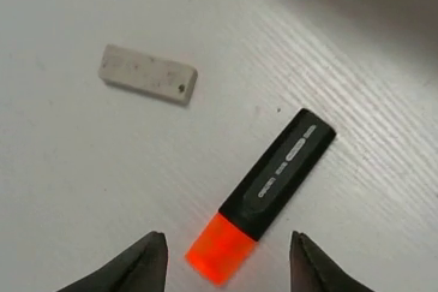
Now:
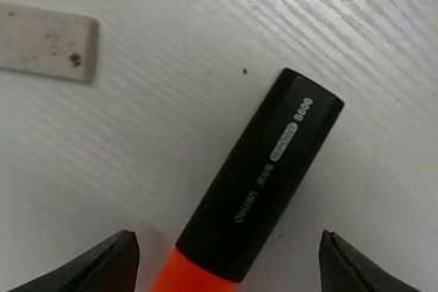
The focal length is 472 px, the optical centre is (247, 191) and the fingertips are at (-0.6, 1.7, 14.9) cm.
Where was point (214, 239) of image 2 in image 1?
[244, 208]
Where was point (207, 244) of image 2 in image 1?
[239, 211]
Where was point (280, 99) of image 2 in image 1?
[296, 125]
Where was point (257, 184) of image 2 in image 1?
[275, 174]
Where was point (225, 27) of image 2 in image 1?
[270, 83]
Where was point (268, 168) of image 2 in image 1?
[283, 165]
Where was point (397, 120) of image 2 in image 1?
[372, 151]
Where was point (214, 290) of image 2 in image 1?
[241, 244]
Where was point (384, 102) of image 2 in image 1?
[364, 139]
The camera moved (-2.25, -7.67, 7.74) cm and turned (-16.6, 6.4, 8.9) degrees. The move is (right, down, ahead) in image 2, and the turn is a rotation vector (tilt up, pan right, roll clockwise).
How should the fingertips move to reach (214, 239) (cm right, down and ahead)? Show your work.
Match in image 1: (244, 208)
Lens distortion: small
With the camera's turn undone = (244, 208) rotated by (16.6, -6.4, -8.9) degrees = (182, 73)
Parallax in y = 73 - 239 = -166 px
Pixels from centre = 73 - 191 = -118 px
Depth = (focal length · move down - pixels from centre · move ahead) / parallax = (472 · (-7.67) - (-118) · 7.74) / (-166) = (-3620.24 - (-913.32)) / (-166) = -2706.92 / (-166) = 16.3 cm
Right of the camera = (x - centre x) · depth / focal length = (214 - 247) · 16.3 / 472 = -1.1 cm
Down from the camera = (y - centre y) · depth / focal length = (239 - 191) · 16.3 / 472 = 1.7 cm
From the fingertips = (right, down, depth) - fingertips = (-1.1, 1.7, 16.3) - (-0.6, 1.7, 14.9) = (-0.5, 0.0, 1.4) cm
If I closed now, would that point be between the fingertips? maybe
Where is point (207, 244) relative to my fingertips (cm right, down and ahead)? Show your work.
Match in image 1: (239, 211)
Lens distortion: small
With the camera's turn undone = (239, 211) rotated by (16.6, -6.4, -8.9) degrees = (177, 77)
Parallax in y = 77 - 244 = -167 px
Pixels from centre = 77 - 191 = -114 px
Depth = (focal length · move down - pixels from centre · move ahead) / parallax = (472 · (-7.67) - (-114) · 7.74) / (-167) = (-3620.24 - (-882.36)) / (-167) = -2737.88 / (-167) = 16.4 cm
Right of the camera = (x - centre x) · depth / focal length = (207 - 247) · 16.4 / 472 = -1.4 cm
Down from the camera = (y - centre y) · depth / focal length = (244 - 191) · 16.4 / 472 = 1.8 cm
From the fingertips = (right, down, depth) - fingertips = (-1.4, 1.8, 16.4) - (-0.6, 1.7, 14.9) = (-0.8, 0.1, 1.5) cm
If I closed now, would that point be between the fingertips? maybe
